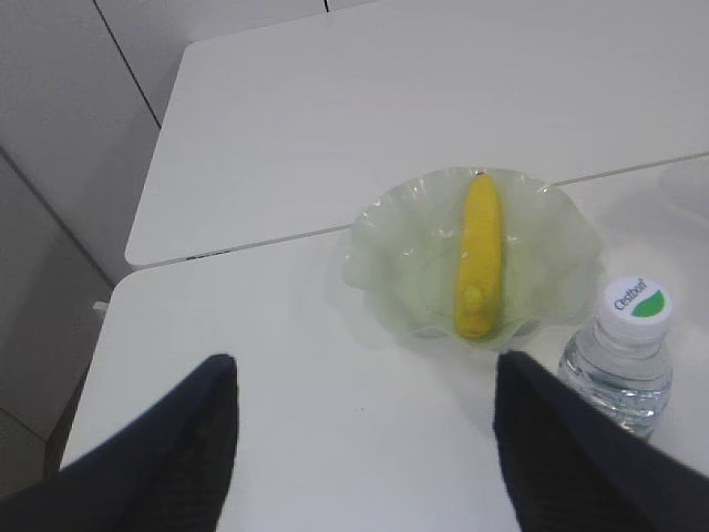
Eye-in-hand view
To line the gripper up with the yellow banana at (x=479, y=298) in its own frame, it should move 0.08 metres to the right and 0.10 metres down.
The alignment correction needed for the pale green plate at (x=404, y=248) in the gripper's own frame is 0.04 metres to the right and 0.12 metres down.
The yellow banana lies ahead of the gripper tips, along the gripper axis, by 0.25 metres.
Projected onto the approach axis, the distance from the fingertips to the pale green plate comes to 0.41 metres.
